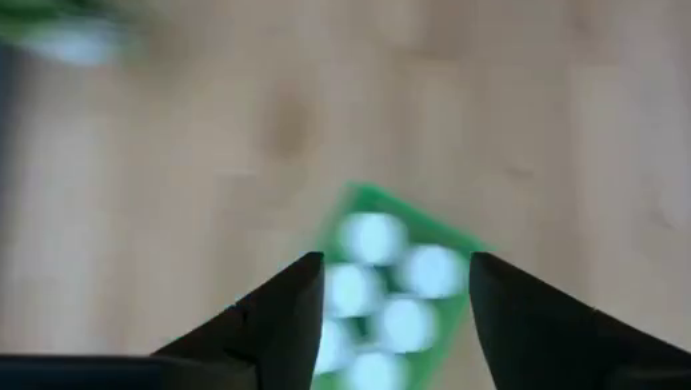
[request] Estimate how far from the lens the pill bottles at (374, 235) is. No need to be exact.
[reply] ~29 cm.
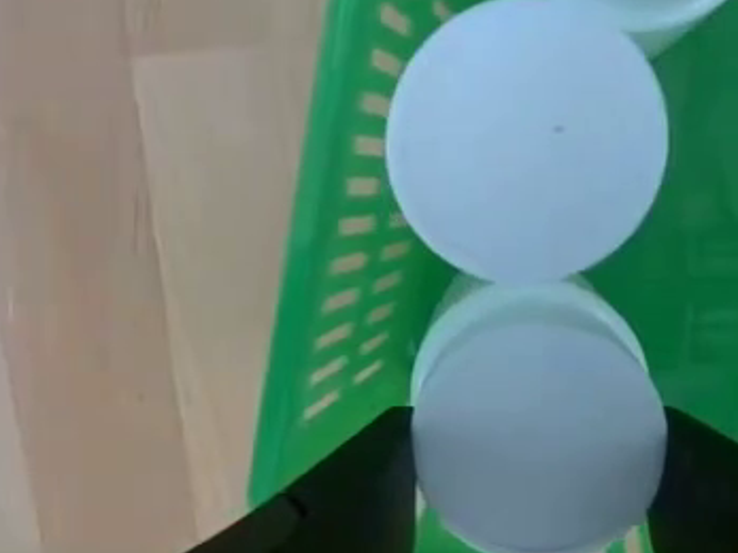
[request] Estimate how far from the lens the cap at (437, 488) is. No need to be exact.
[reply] ~9 cm.
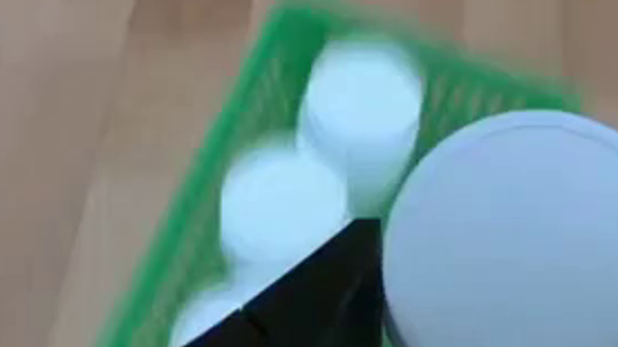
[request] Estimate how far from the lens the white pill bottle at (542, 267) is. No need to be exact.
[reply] ~8 cm.
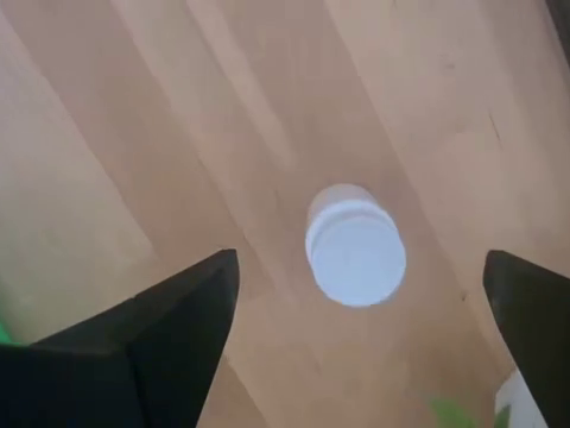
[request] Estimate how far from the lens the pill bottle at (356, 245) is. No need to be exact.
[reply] ~14 cm.
